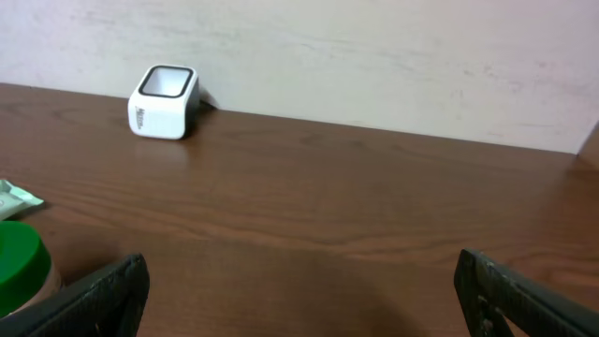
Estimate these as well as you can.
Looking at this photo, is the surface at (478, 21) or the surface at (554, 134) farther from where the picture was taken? The surface at (554, 134).
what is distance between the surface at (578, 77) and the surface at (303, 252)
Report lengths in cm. 58.9 centimeters.
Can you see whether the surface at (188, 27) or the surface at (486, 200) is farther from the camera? The surface at (188, 27).
